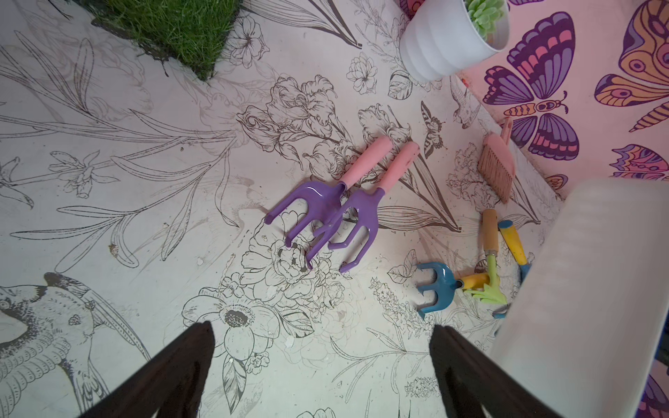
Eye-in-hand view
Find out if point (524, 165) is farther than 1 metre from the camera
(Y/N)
N.
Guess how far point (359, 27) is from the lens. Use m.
0.360
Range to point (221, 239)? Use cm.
24.2
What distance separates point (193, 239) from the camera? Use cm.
23.0
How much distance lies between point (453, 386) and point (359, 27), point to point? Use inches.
16.6
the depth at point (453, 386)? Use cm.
8.3
